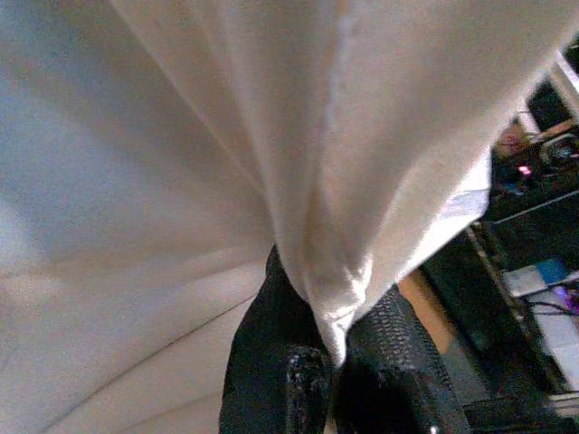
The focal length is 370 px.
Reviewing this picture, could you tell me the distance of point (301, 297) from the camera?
2.50 inches

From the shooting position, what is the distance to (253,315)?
0.211 feet

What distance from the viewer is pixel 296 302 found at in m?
0.06

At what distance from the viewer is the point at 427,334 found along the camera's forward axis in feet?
0.22

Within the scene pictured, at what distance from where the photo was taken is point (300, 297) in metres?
0.06

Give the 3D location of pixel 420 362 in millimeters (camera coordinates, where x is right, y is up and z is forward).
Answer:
(21, -25, 59)

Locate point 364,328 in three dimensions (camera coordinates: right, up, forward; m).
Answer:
(0.013, -0.020, 0.062)

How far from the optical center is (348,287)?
6.3cm

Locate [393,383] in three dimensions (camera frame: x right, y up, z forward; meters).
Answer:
(0.016, -0.027, 0.057)

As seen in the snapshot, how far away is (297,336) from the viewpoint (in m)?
0.06

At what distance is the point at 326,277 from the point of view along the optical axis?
2.51 inches

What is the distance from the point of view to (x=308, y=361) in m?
0.06
